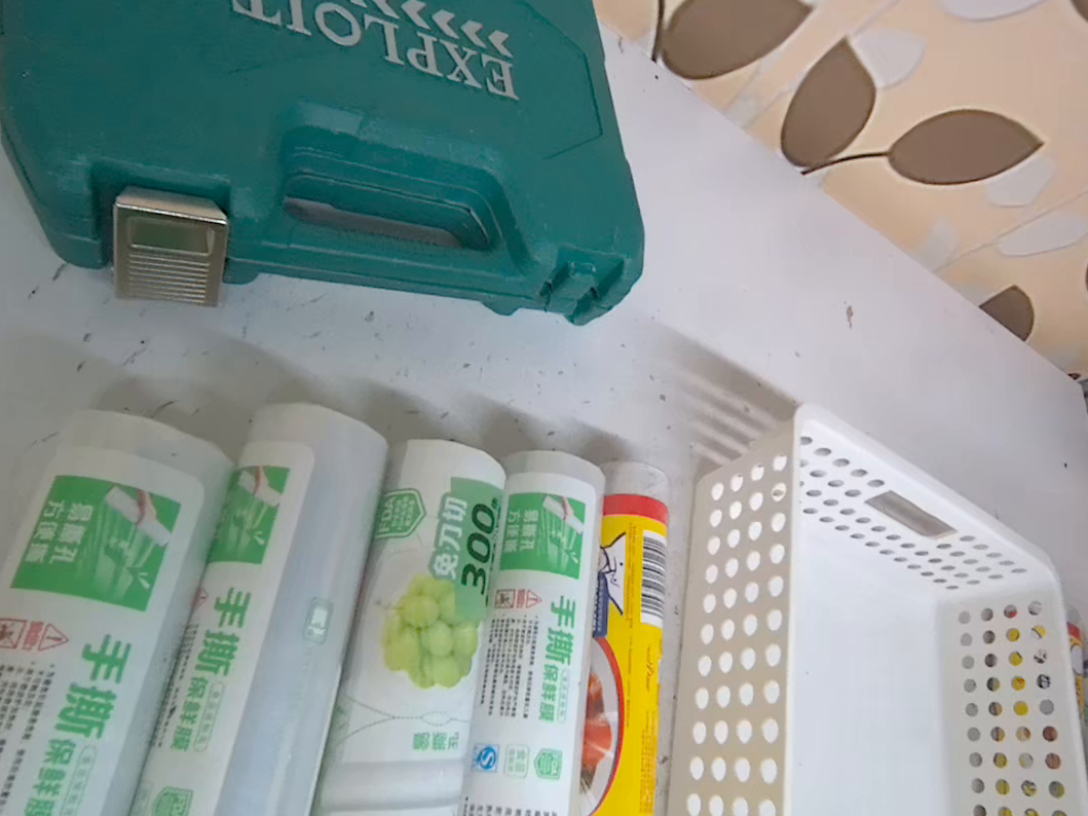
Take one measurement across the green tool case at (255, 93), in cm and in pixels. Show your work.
Physical span ≈ 24.2 cm
Edges: (0, 93), (608, 93)
Span in the image = 608 - 0 = 608 px
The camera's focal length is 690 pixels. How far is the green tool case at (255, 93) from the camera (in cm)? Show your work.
Depth = focal length × physical span / span in the image = 690 × 24.2 / 608 = 27.5 cm
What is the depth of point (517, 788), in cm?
23.6
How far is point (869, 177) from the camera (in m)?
0.587
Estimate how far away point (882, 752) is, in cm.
41.8
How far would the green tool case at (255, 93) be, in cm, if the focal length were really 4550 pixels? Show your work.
Depth = focal length × physical span / span in the image = 4550 × 24.2 / 608 = 181.1 cm
